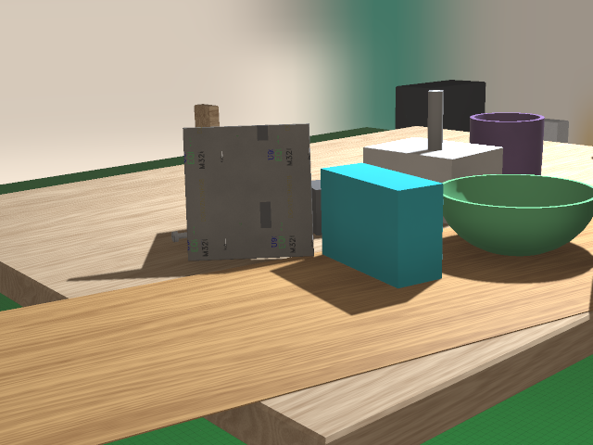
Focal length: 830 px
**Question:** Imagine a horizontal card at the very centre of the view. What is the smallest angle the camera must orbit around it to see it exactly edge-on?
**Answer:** About 14°.

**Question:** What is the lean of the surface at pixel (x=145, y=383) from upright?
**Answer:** About 90°.

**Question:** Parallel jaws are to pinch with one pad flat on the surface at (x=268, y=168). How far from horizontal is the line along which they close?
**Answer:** About 13°.

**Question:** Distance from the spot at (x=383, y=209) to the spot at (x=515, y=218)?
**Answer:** About 4.0 in.

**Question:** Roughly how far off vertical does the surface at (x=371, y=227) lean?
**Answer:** About 0°.

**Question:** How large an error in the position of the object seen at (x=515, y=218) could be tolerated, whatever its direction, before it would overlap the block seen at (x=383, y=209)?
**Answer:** About 1.4 in.

